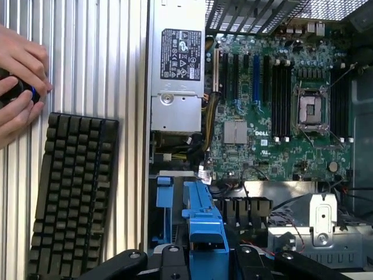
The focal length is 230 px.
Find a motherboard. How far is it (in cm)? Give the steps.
Location: (279, 111)
Opposite edges: (278, 180), (280, 37)
Size in the image = √((280 - 278)² + (180 - 37)²) = 143 px
True size ≈ 28.6 cm
Depth = focal length × true size / size in the image = 230 × 28.6 / 143 = 46.0 cm
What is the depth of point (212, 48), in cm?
44.2
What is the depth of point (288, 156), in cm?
45.3
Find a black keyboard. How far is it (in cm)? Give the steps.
Location: (72, 192)
Opposite edges: (38, 195), (108, 205)
Size in the image = √((108 - 38)² + (205 - 195)²) = 71 px
True size ≈ 12.2 cm
Depth = focal length × true size / size in the image = 230 × 12.2 / 71 = 39.5 cm
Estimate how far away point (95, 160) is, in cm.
41.1
